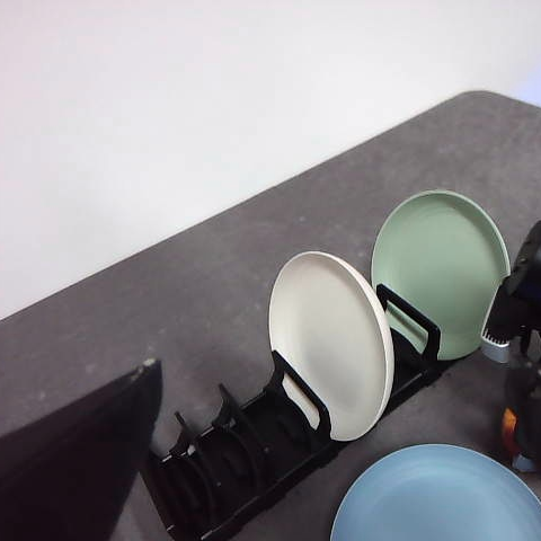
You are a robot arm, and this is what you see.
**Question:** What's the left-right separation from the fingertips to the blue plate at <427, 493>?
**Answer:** 8.9 cm right

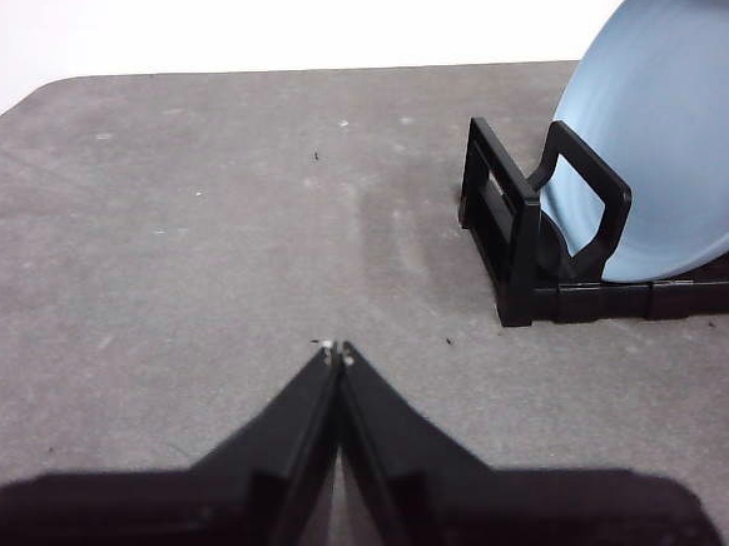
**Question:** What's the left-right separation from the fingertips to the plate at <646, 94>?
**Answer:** 19.5 cm right

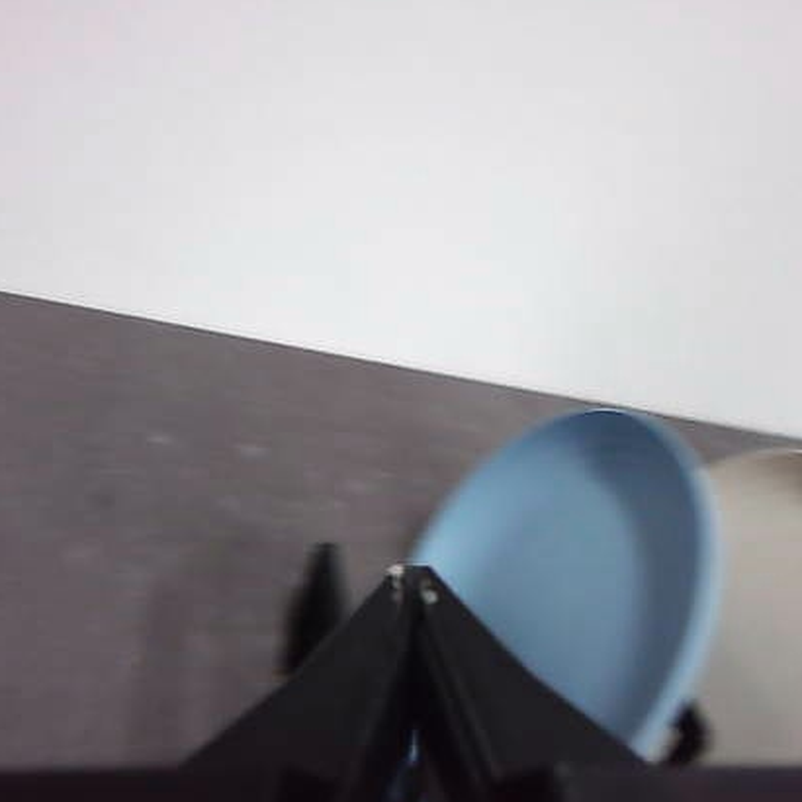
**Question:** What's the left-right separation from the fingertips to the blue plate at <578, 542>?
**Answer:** 8.3 cm right

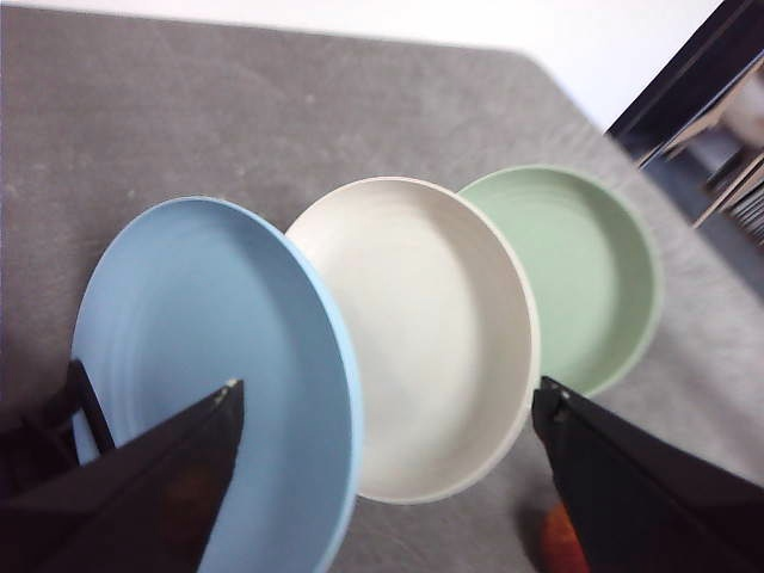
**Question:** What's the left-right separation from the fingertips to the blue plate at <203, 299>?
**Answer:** 10.1 cm left

